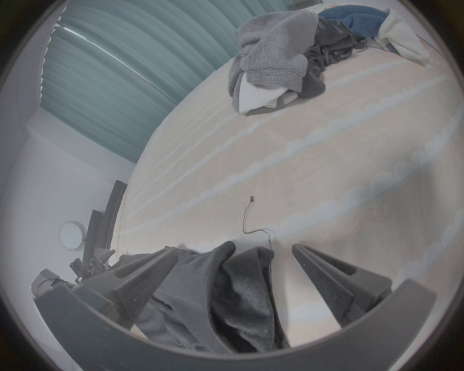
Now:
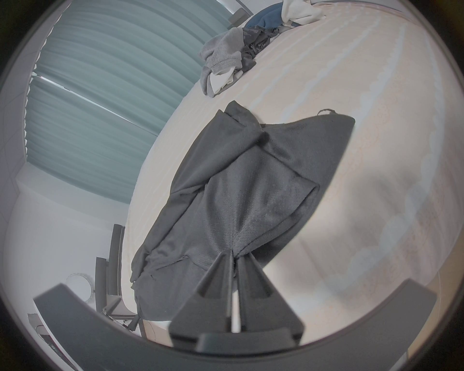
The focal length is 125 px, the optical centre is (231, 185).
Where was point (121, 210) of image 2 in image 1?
[126, 167]
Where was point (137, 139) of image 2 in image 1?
[154, 102]
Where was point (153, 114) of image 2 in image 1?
[176, 79]
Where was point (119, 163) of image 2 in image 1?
[132, 122]
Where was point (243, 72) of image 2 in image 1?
[298, 96]
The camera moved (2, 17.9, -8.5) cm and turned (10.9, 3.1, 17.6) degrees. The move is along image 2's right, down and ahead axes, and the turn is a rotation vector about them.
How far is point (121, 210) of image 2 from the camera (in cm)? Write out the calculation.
In image 1: (126, 167)
Lens distortion: too large to triangulate
Estimated depth: about 193.7 cm
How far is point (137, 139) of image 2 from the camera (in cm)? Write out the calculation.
In image 1: (154, 102)
Lens distortion: too large to triangulate
Estimated depth: about 137.3 cm
